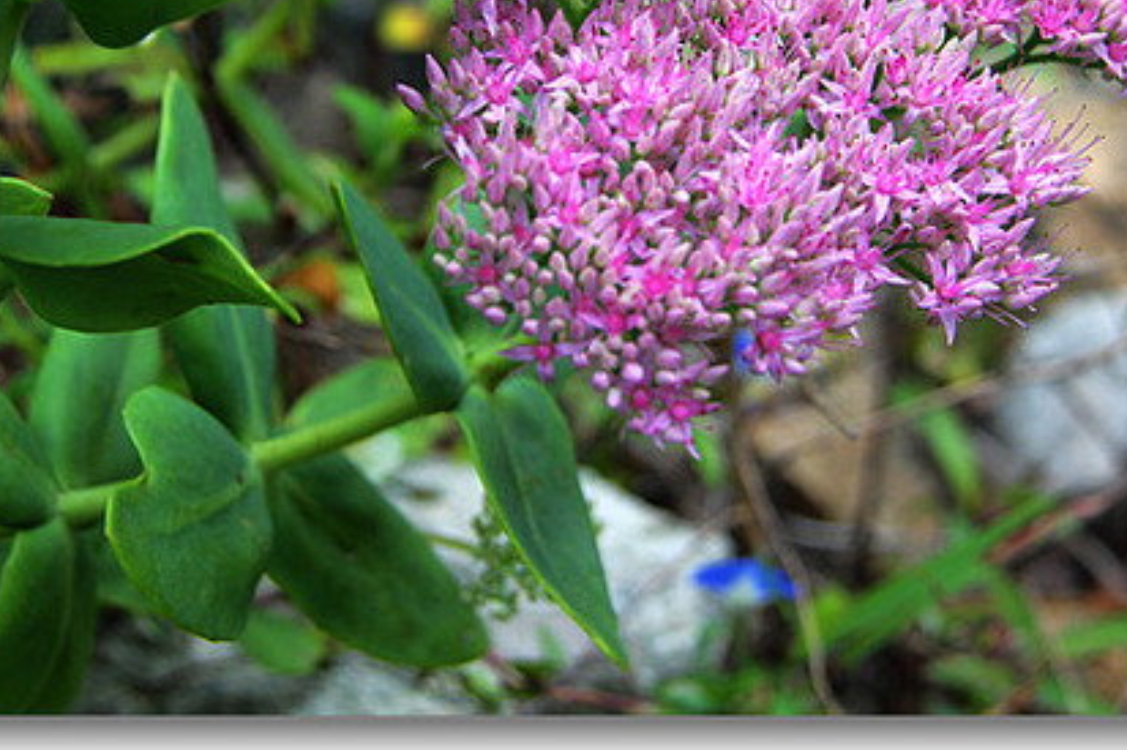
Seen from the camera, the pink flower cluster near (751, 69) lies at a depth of 31.1 cm.
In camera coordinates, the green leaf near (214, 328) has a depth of 35.5 cm.
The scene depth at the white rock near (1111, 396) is 61.9 cm.
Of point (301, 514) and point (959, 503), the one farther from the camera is point (959, 503).
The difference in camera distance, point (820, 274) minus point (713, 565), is -15.1 cm.
